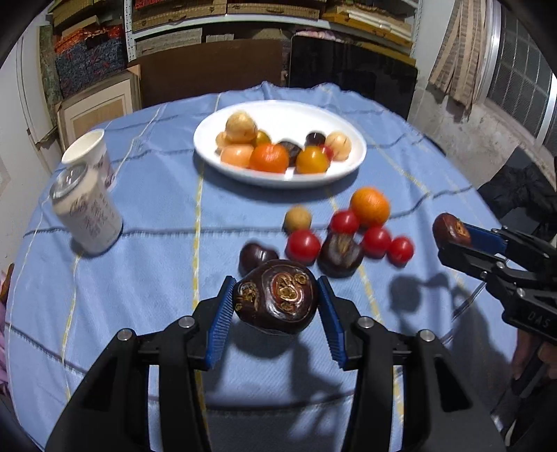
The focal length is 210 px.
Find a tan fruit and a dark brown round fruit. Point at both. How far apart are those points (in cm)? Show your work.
Tan fruit: pixel (298, 218), depth ≈ 20.1 cm
Dark brown round fruit: pixel (276, 298), depth ≈ 10.2 cm
Gap across the image ≈ 4.9 cm
Depth gap = 20.1 - 10.2 = 9.9 cm
Distance = √(gap across the image² + depth gap²) = √(4.9² + 9.9²) = 11.0 cm
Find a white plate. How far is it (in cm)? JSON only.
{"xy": [296, 115], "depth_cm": 36.9}
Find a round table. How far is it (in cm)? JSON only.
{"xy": [139, 278], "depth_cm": 17.3}
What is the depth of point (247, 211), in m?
0.231
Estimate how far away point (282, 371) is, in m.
0.138
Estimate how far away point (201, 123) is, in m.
0.293
